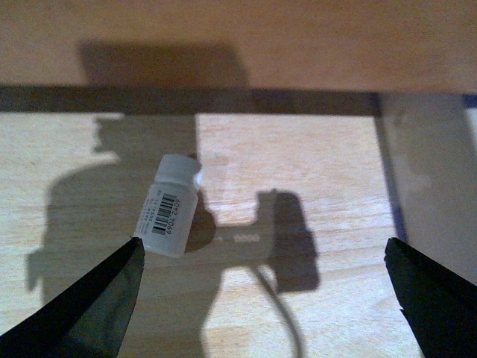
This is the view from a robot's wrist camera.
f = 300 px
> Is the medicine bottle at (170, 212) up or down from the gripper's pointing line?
In the tool frame, pointing straight at the medicine bottle at (170, 212) requires the gripper to move down.
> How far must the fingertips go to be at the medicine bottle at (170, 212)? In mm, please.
The fingertips are 73 mm from the medicine bottle at (170, 212).
